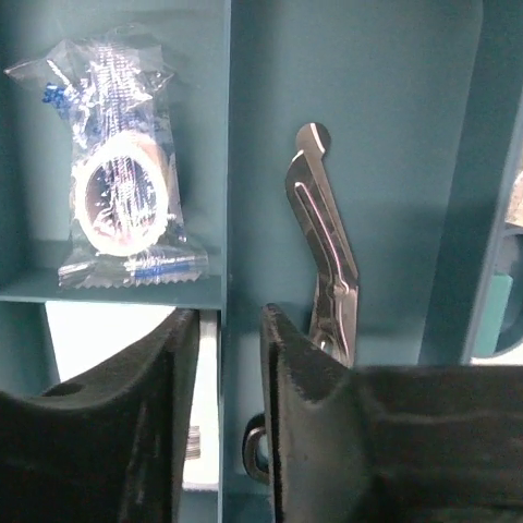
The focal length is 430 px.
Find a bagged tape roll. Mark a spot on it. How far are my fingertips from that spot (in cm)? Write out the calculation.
Where the fingertips would meet: at (237, 306), depth ~ 14.9 cm
Bagged tape roll: at (121, 193), depth ~ 12.2 cm
Forward = object depth - fingertip depth = 12.2 - 14.9 = -2.7 cm
Right of the fingertips ~ -3.3 cm
Down from the fingertips ~ -3.5 cm
Straight-line distance = sqrt(forward**2 + right**2 + down**2) = sqrt((-2.7)**2 + (-3.3)**2 + (-3.5)**2) = 5.5 cm
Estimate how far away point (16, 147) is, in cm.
13.1
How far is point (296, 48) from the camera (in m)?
0.125
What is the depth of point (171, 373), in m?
0.096
